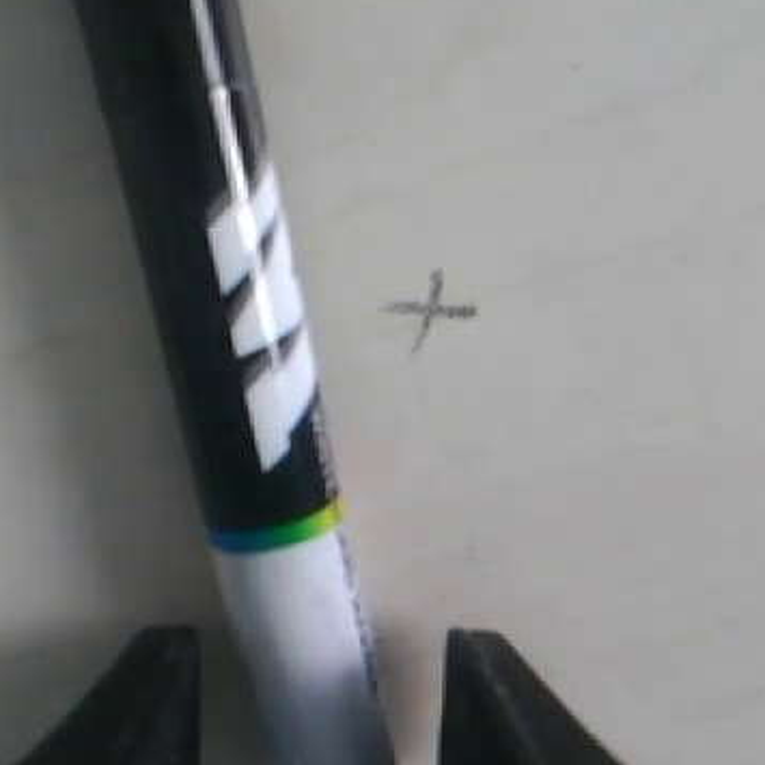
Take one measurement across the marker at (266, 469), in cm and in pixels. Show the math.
Actual span ≈ 1.3 cm
Endpoints: (199, 487), (329, 454)
Span in pixels = √((329 − 199)² + (487 − 454)²) = 134 px
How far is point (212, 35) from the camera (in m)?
0.095
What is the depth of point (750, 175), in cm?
11.7
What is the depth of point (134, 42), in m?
0.094
